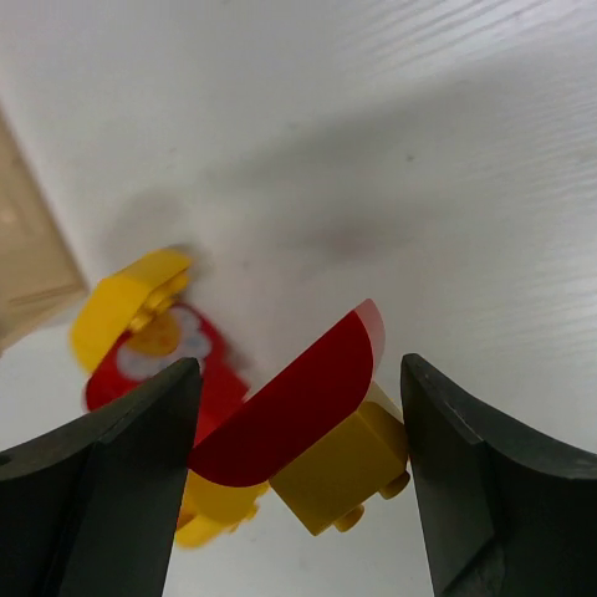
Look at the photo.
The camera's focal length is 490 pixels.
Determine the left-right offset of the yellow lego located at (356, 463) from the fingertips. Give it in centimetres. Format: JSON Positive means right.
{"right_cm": 1.5}
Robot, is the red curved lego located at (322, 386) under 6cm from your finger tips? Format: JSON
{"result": true}
